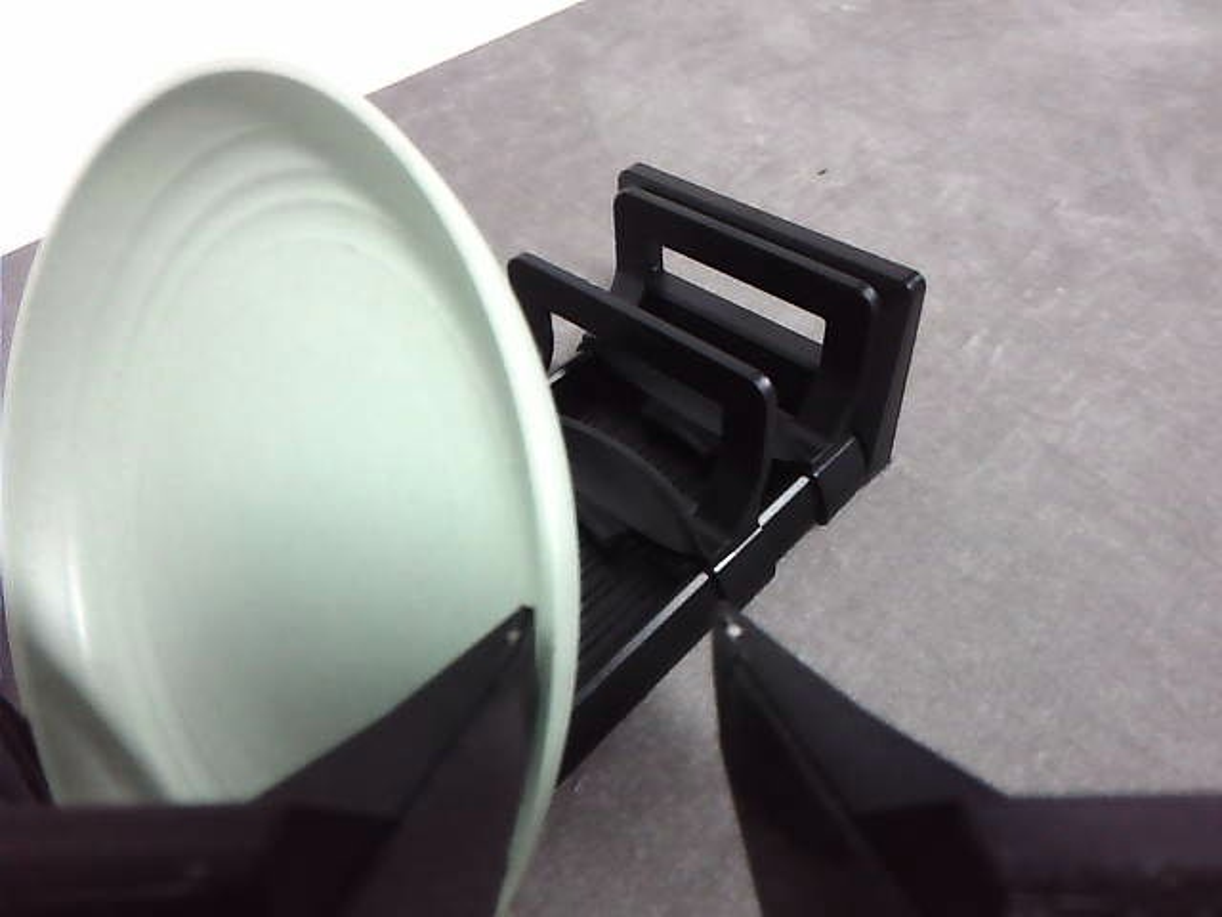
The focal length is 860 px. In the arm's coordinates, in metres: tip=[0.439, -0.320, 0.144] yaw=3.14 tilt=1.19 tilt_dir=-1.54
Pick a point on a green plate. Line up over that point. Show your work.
Green plate: pixel (270, 461)
Where the gripper would land: below the image
Gap right in the image: about -0.080 m
Gap up in the image: about 0.065 m
Image right, in the arm's axes = (cos(yaw), sin(yaw)) = (cos(3.14), sin(3.14)) = (-1.000, 0.002)
Image up, in the arm's axes = (-sin(yaw), cos(yaw)) = (-0.002, -1.000)
Move = gap right * image right + gap up * image up = -0.080 * (-1.000, 0.002) + 0.065 * (-0.002, -1.000) = (0.080, -0.065) m
New position = tip + move = (0.439, -0.320) + (0.080, -0.065) = (0.519, -0.385) m
Distance to move = sqrt(0.080^2 + (-0.065)^2) = 0.103 m
Lined up to begin with (within 0.02 m)? 0.103 >= 0.02, so no
